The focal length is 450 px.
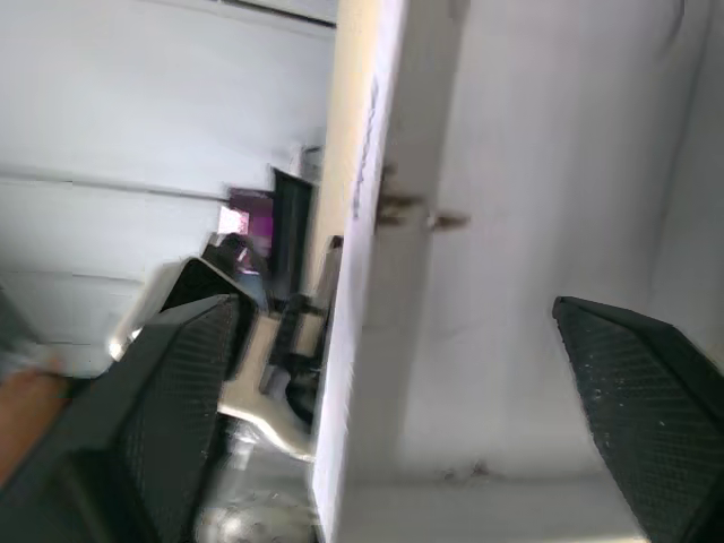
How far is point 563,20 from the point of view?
106 mm

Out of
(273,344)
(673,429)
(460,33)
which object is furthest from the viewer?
(273,344)

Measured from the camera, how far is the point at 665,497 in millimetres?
68

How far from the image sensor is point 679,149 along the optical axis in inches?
4.89

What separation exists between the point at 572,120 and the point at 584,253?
0.115 feet

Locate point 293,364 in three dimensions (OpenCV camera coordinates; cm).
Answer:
(-2.6, 3.9, 18.6)

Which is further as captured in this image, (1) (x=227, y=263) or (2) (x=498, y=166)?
(1) (x=227, y=263)

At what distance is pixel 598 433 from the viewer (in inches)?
3.25

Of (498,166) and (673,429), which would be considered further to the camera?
(498,166)

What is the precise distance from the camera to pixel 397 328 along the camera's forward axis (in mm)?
111

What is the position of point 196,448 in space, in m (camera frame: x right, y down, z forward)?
(-0.027, 0.030, 0.076)

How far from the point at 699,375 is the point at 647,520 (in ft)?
0.084

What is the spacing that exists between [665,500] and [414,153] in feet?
0.260

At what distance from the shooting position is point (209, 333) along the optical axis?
0.278ft

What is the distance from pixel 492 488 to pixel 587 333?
0.185 feet

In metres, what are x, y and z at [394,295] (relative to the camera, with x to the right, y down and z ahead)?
(0.009, 0.006, 0.109)

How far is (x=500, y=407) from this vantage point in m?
0.119

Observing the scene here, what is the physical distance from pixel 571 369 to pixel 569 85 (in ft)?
0.231

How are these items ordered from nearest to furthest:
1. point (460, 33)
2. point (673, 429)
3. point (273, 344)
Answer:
point (673, 429) → point (460, 33) → point (273, 344)

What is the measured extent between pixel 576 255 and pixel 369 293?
5.8cm

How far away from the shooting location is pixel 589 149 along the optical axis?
117mm

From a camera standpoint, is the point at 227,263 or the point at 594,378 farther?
the point at 227,263

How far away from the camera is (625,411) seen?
0.249 ft
